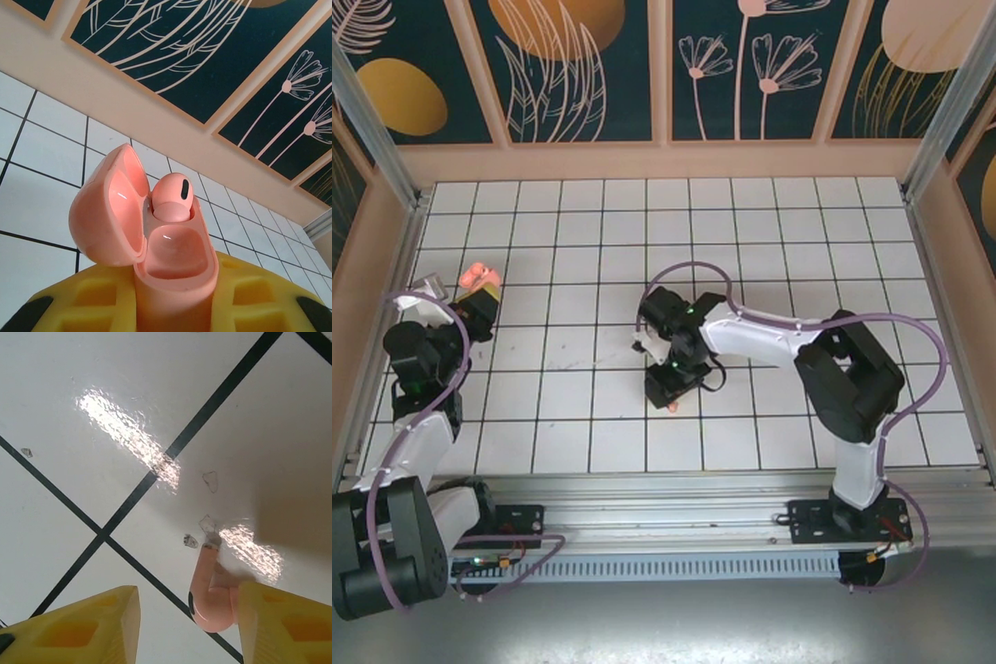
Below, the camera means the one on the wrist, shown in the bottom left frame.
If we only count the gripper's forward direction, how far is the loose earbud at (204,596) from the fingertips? Approx. 0.5 inches
